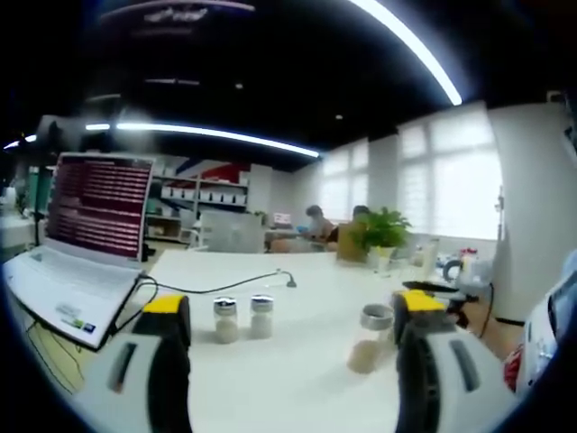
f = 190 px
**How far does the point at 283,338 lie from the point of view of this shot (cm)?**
33.0 centimeters.

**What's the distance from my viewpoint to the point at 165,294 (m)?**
0.416 meters.

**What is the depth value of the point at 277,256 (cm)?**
120.5 centimeters.

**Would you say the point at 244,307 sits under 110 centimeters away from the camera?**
Yes.

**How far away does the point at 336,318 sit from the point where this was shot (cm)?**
42.7 centimeters.

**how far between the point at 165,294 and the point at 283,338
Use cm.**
36.3 centimeters.

